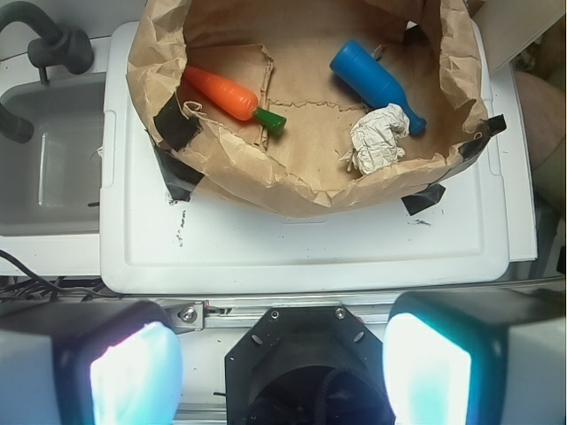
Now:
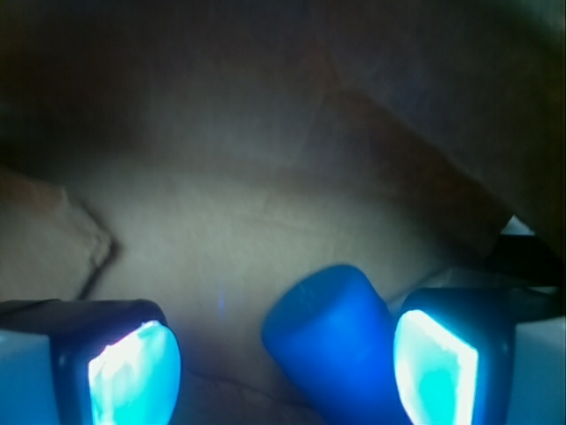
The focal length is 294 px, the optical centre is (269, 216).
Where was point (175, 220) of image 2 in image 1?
[288, 53]
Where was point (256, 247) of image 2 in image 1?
[318, 56]
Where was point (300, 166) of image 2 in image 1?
[327, 23]
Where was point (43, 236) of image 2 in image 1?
[246, 66]
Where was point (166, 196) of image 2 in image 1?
[283, 46]
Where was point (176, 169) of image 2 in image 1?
[284, 35]
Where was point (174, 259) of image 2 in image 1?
[291, 66]
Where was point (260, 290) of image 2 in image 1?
[323, 70]
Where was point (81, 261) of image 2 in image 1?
[262, 71]
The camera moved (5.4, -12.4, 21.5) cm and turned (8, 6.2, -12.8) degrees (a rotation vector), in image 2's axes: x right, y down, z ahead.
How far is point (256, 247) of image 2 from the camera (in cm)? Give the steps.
In image 1: (318, 56)
Lens distortion: small
With the camera's turn undone = (318, 56) rotated by (-8, -6.2, 12.8) degrees = (311, 118)
Shift in y = 118 - 247 = -129 px
Pixels from centre = 118 - 216 = -98 px
Depth = (focal length * move down - pixels from centre * move ahead) / shift = (294 * (-12.4) - (-98) * 21.5) / (-129) = (-3645.6 - (-2107)) / (-129) = -1538.6 / (-129) = 11.9 cm
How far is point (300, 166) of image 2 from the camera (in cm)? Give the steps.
In image 1: (327, 23)
Lens distortion: too large to triangulate
Depth ~ 10.9 cm
